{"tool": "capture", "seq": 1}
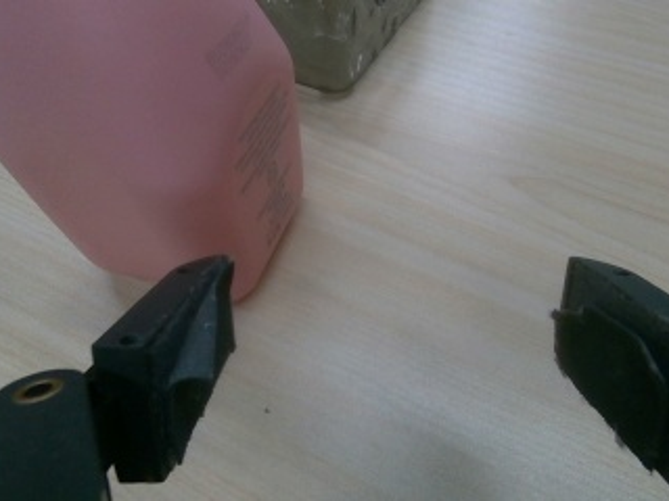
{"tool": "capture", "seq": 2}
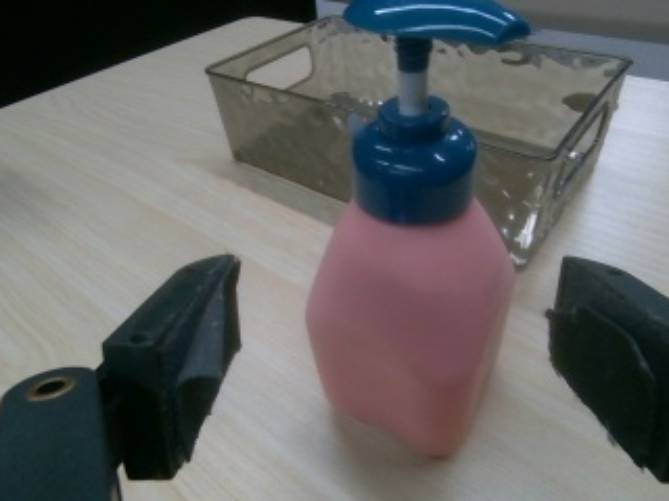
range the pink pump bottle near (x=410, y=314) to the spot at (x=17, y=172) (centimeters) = 42.2
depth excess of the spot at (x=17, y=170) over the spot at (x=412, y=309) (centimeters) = 27.9
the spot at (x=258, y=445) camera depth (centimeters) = 20.3
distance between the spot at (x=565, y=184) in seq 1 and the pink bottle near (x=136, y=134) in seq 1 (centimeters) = 17.4
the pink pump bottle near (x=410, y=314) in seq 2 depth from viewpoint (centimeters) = 14.0
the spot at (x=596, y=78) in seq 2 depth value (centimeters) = 30.8
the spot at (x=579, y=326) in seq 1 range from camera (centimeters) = 8.6
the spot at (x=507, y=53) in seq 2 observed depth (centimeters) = 33.9
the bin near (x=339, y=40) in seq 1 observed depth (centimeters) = 20.2
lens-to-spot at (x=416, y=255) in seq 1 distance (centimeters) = 17.6
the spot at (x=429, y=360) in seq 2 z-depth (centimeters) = 14.4
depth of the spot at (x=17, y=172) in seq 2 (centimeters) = 41.5
